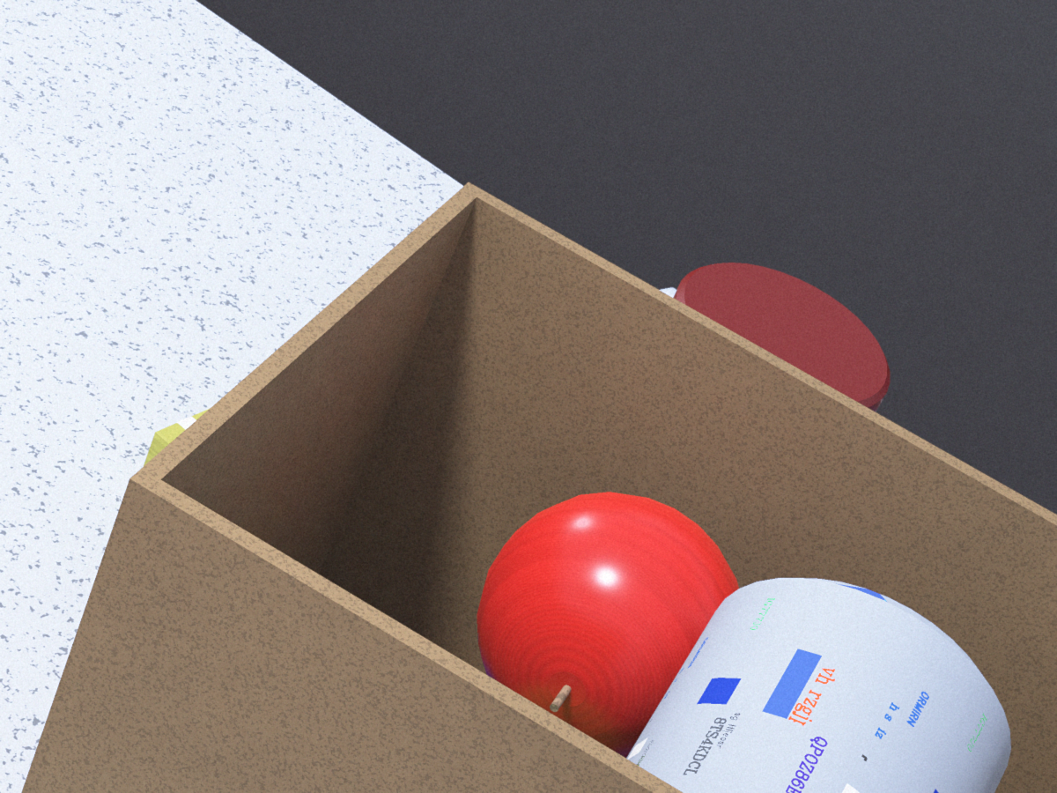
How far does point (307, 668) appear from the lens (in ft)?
1.824

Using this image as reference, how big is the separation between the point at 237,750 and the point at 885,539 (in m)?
0.227

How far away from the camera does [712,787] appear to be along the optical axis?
563 mm

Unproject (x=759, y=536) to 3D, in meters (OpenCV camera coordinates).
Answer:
(0.072, 0.043, 0.724)

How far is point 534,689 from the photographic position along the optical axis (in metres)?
0.657

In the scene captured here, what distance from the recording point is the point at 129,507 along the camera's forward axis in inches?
21.87

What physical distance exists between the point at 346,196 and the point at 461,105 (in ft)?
1.244

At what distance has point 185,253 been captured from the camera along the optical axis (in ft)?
3.077

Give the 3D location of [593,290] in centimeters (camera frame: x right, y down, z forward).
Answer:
(2.0, -3.2, 70.9)

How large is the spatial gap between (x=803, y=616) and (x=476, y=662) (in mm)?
214

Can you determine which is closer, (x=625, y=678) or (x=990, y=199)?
(x=625, y=678)

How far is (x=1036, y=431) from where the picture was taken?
4.125 feet

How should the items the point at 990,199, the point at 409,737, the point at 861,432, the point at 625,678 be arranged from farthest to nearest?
the point at 990,199
the point at 861,432
the point at 625,678
the point at 409,737

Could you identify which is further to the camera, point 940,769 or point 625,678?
point 625,678

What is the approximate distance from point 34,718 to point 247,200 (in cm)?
32.6

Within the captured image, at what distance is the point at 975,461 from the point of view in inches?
50.51

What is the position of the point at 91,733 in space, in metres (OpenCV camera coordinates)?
(-0.111, 0.085, 0.594)

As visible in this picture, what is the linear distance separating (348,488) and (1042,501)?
606 millimetres

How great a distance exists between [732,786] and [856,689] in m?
0.043

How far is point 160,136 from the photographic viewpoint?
999 mm

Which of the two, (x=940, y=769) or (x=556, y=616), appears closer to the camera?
(x=940, y=769)

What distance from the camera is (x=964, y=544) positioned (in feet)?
2.290

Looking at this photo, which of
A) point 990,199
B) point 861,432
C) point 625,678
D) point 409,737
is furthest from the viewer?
point 990,199
